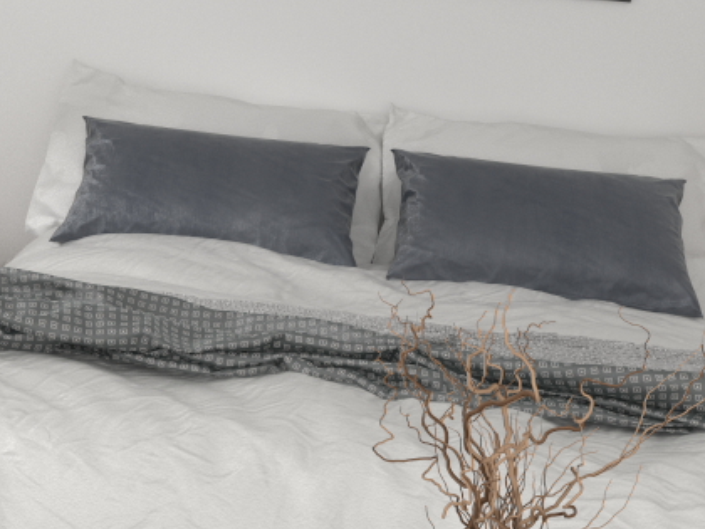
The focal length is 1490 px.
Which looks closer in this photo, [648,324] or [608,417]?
[608,417]

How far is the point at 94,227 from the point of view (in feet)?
12.8

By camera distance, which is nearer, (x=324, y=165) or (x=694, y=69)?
(x=324, y=165)

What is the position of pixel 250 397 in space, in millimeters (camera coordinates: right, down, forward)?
(-182, 236, 2653)

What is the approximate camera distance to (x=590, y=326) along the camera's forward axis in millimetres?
3455

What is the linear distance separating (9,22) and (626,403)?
2518 millimetres

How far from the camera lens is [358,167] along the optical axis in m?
4.21

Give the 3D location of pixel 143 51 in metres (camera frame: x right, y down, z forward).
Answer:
(-0.64, -0.66, 4.53)

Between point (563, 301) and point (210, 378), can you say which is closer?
point (210, 378)

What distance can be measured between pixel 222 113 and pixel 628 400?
1820 mm

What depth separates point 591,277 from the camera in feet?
13.0

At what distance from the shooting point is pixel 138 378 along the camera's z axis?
2.74m

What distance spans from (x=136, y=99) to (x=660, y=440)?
2.10m

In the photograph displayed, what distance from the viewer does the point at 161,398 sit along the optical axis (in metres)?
2.55

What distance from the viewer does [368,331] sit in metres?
2.86

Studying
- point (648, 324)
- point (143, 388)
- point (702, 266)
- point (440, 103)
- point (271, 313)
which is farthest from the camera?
point (440, 103)

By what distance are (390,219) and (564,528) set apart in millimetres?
1993

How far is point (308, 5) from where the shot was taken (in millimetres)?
4520

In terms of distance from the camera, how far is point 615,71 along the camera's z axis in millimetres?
4567

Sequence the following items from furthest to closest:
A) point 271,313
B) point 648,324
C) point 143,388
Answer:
point 648,324 → point 271,313 → point 143,388

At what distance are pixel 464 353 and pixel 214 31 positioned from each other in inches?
79.5

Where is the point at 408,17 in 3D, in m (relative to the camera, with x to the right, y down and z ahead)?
(0.17, -0.75, 4.53)

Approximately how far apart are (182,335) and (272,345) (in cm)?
17
